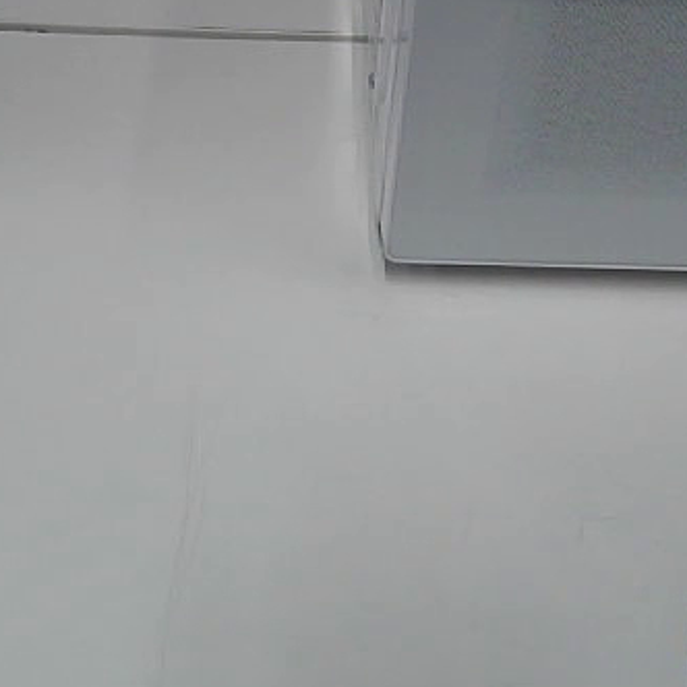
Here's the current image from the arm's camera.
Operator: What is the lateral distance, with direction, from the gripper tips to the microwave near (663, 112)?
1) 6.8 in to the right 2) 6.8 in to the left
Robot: 1
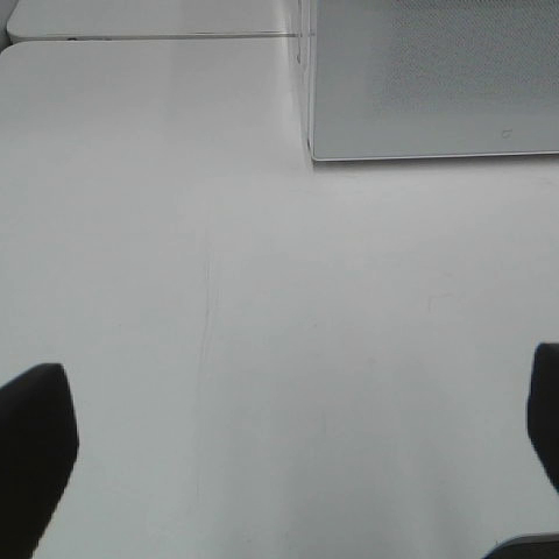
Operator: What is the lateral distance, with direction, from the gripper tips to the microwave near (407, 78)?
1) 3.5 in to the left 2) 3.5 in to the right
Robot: 2
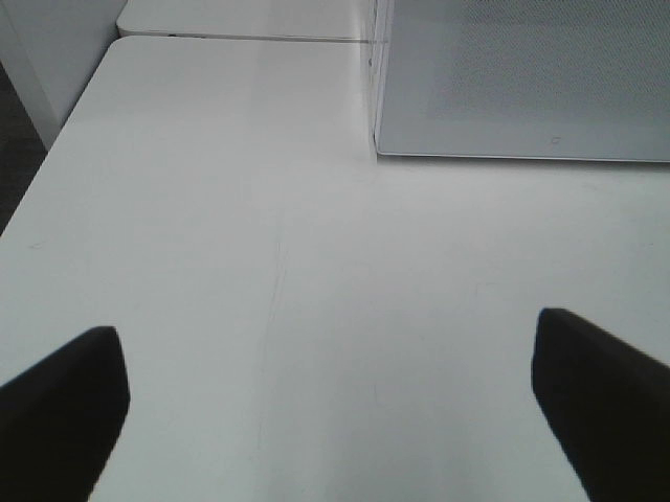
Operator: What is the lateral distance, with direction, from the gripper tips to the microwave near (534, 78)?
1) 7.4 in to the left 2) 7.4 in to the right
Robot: 2
